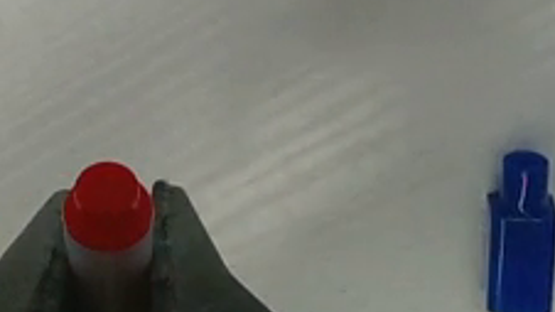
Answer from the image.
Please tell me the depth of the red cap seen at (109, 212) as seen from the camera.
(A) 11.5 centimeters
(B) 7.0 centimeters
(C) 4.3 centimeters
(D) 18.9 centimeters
(A)
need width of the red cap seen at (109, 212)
1.1 centimeters
